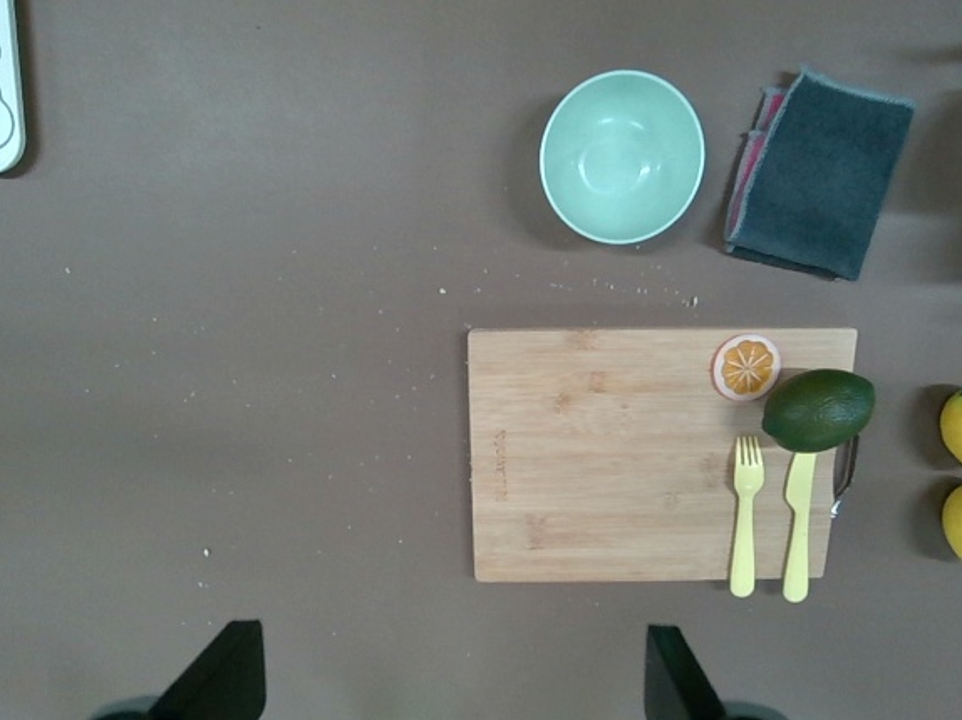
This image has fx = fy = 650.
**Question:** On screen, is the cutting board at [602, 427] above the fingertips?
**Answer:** Yes.

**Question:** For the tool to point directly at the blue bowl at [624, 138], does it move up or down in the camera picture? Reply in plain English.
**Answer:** Needs to go up.

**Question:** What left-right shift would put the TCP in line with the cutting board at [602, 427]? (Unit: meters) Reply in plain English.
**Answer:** Close to 0.101 meters to the right.

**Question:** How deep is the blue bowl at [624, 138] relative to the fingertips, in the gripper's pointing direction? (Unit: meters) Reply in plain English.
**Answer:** Around 0.365 meters forward.

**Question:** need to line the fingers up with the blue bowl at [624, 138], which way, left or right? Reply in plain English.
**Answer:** Right!

